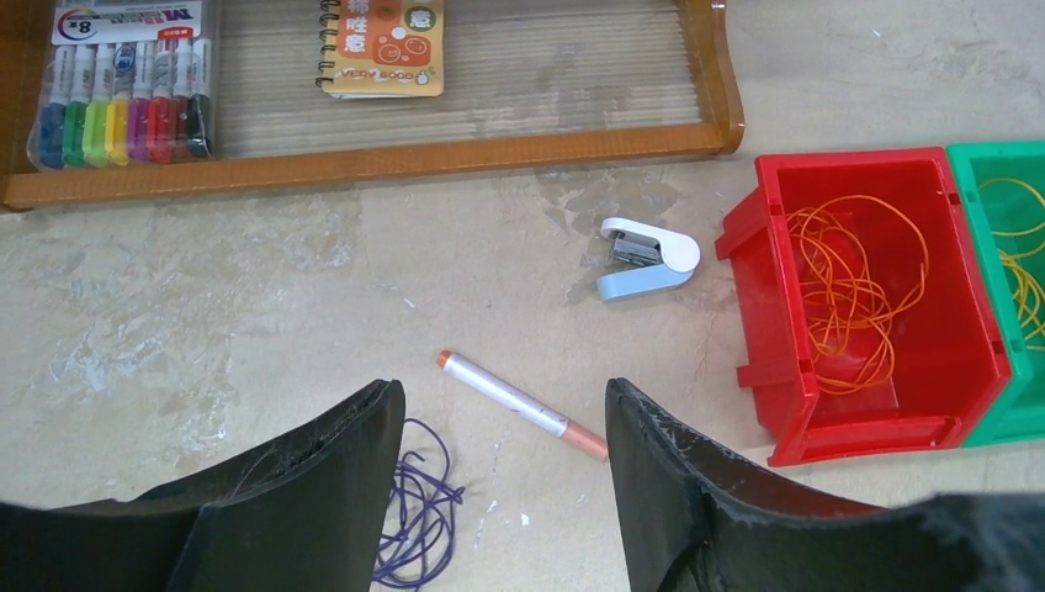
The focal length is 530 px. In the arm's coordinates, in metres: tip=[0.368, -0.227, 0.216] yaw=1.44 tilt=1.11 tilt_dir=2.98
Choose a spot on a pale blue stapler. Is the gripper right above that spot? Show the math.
Pale blue stapler: at (662, 252)
Going straight down, the gripper lands at: (496, 426)
Error right in the picture ~ 0.106 m
Error up in the picture ~ 0.110 m
Picture right, in the arm's axes = (cos(yaw), sin(yaw)) = (cos(1.44), sin(1.44)) = (0.130, 0.991)
Picture up, in the arm's axes = (-sin(yaw), cos(yaw)) = (-0.991, 0.130)
Move = error right * picture right + error up * picture up = 0.106 * (0.130, 0.991) + 0.110 * (-0.991, 0.130) = (-0.095, 0.119) m
New position = tip + move = (0.368, -0.227) + (-0.095, 0.119) = (0.273, -0.108) m
Length of the move = sqrt((-0.095)**2 + 0.119**2) = 0.152 m
Lined up (within 0.02 m)? 0.152 >= 0.02, so no
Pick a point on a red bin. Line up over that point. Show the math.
Red bin: at (916, 412)
Going straight down, the gripper lands at: (496, 426)
Error right in the picture ~ 0.272 m
Error up in the picture ~ 0.009 m
Picture right, in the arm's axes = (cos(yaw), sin(yaw)) = (cos(1.44), sin(1.44)) = (0.130, 0.991)
Picture up, in the arm's axes = (-sin(yaw), cos(yaw)) = (-0.991, 0.130)
Move = error right * picture right + error up * picture up = 0.272 * (0.130, 0.991) + 0.009 * (-0.991, 0.130) = (0.026, 0.271) m
New position = tip + move = (0.368, -0.227) + (0.026, 0.271) = (0.394, 0.044) m
Length of the move = sqrt(0.026**2 + 0.271**2) = 0.272 m
Lined up before moving (within 0.02 m)? 0.272 >= 0.02, so no
